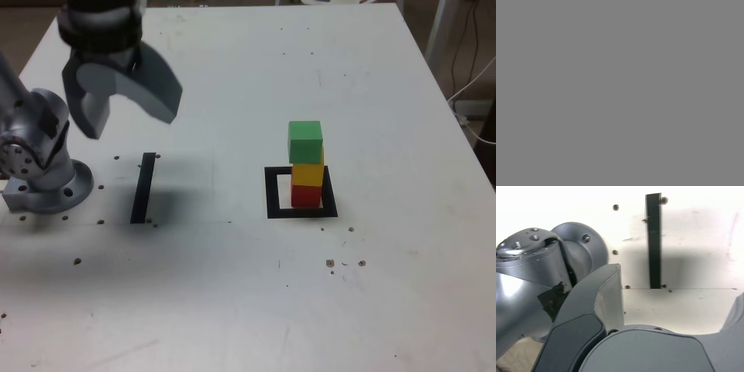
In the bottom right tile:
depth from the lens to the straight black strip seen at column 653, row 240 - 8.8 inches
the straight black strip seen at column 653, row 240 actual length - 5.8 inches
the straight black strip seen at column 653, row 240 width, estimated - 0.7 inches
